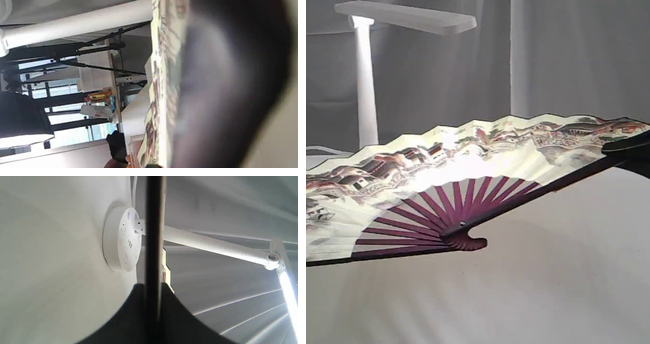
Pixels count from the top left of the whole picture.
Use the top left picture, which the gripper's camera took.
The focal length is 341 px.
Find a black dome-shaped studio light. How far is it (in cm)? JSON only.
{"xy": [8, 120], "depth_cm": 318.4}
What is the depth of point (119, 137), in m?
3.018
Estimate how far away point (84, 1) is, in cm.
212.3
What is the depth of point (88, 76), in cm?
263.9
